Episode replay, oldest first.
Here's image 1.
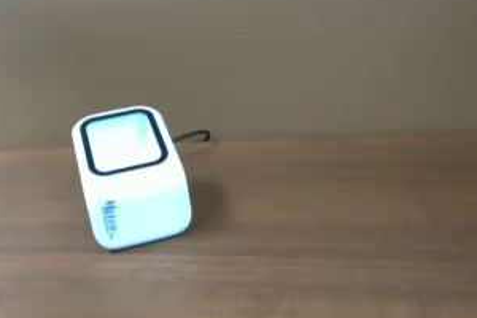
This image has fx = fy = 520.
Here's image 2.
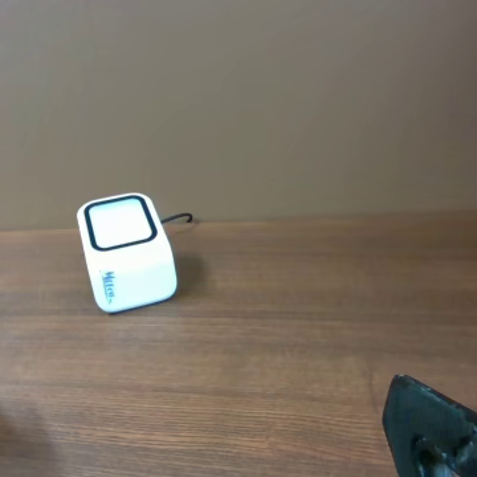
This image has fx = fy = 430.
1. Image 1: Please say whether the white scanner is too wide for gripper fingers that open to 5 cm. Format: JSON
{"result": true}
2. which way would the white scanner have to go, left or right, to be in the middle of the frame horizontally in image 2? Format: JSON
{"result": "right"}
